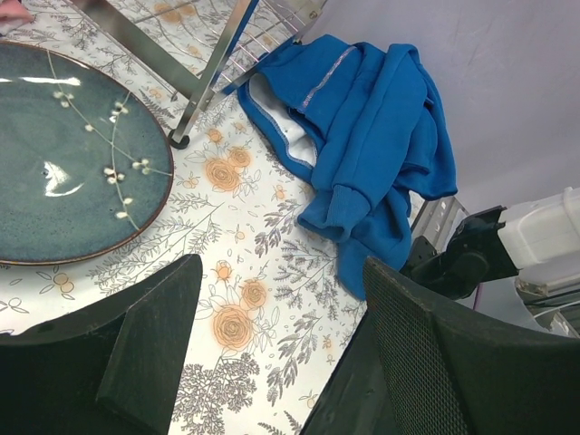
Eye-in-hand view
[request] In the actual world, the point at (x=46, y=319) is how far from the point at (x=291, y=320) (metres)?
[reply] ~0.213 metres
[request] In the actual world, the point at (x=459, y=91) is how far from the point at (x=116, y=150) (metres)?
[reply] ~0.556 metres
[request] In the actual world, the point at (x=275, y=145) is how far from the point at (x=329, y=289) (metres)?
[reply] ~0.196 metres
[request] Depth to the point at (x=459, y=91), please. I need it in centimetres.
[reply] About 60.5 centimetres.
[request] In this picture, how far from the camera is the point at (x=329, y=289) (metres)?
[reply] 0.414 metres from the camera.
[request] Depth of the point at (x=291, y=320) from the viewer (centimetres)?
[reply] Looks like 36.4 centimetres.
